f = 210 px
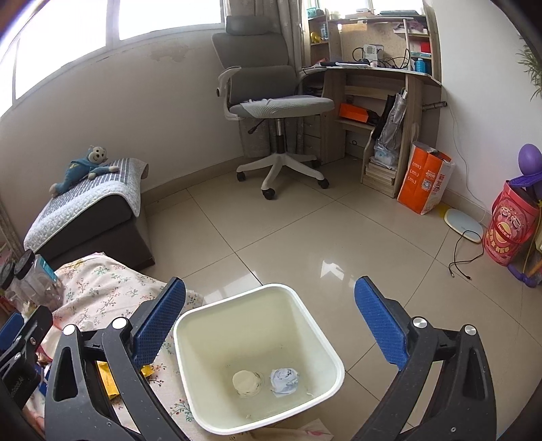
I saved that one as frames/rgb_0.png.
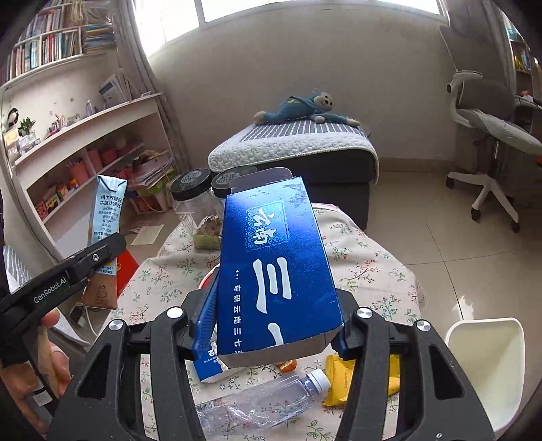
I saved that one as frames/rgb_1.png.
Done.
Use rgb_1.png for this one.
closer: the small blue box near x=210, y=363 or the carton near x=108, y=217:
the carton
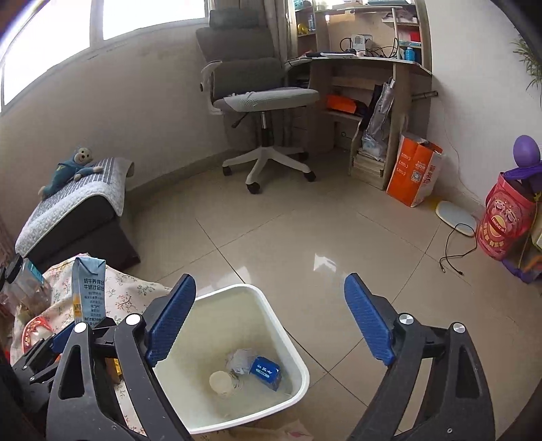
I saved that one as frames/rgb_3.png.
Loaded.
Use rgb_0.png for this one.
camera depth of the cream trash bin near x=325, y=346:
25.4 centimetres
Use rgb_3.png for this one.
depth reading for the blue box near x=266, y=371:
32.2 centimetres
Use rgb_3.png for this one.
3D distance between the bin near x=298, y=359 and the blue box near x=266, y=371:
14.2 centimetres
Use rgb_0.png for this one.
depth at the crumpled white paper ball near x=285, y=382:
33.9 centimetres
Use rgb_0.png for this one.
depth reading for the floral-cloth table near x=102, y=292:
33.9 centimetres
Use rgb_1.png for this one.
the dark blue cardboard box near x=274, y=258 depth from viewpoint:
9.9 centimetres
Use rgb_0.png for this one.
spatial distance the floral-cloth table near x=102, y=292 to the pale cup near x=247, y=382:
38.5 centimetres
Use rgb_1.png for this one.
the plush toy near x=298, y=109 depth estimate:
79.8 centimetres
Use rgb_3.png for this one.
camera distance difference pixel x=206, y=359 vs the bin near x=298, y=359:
15.4 centimetres
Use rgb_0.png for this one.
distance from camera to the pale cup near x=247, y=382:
36.0 centimetres
